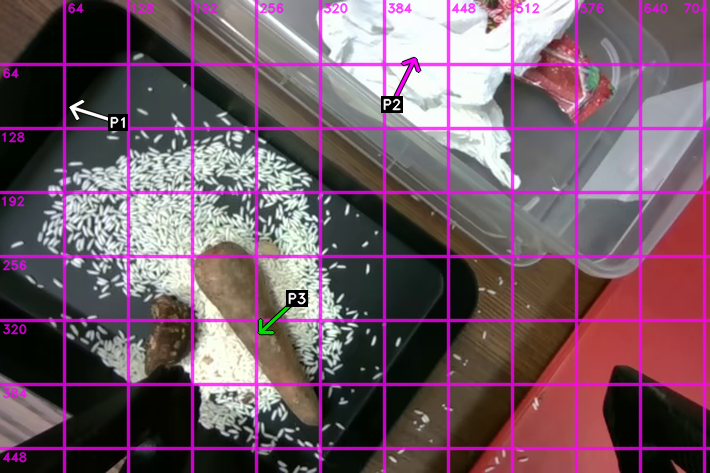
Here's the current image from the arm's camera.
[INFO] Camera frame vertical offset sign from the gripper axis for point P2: up
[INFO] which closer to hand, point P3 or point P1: point P3
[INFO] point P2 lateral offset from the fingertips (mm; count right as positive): +8
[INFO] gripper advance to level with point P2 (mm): 203
